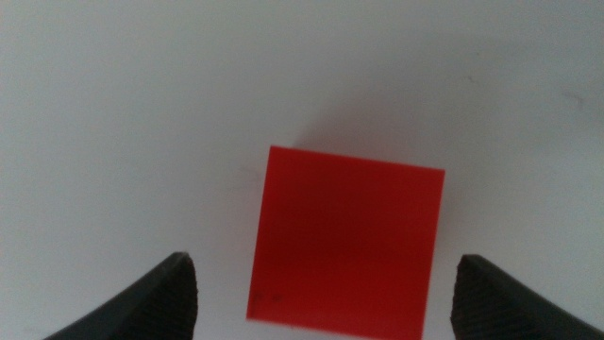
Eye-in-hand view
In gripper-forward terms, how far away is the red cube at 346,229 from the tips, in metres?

~0.024m

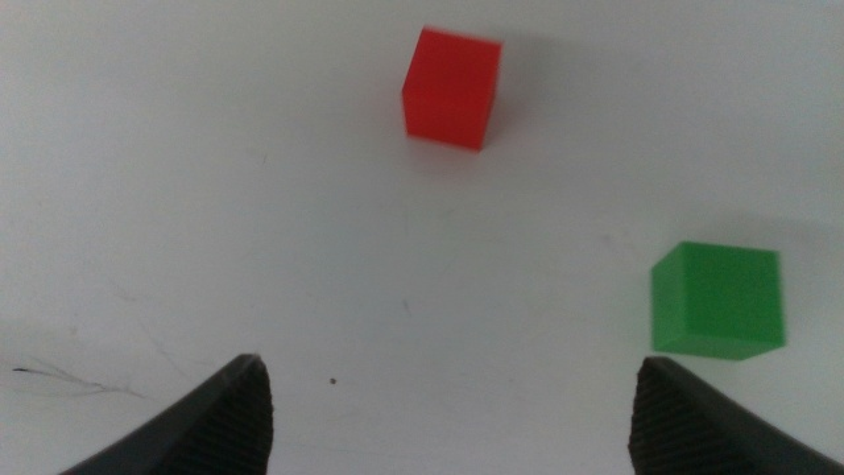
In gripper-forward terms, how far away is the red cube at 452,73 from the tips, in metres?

~0.259m

